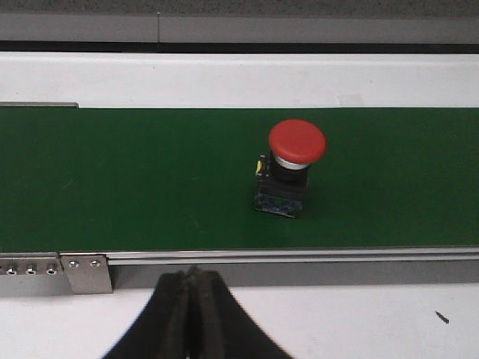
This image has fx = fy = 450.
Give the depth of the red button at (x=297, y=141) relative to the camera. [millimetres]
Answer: 310 mm
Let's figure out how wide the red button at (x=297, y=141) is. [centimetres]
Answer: 3.8 cm
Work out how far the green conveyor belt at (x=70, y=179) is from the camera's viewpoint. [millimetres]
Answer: 366 mm
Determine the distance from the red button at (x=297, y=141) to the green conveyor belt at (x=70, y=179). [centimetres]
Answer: 18.1 cm
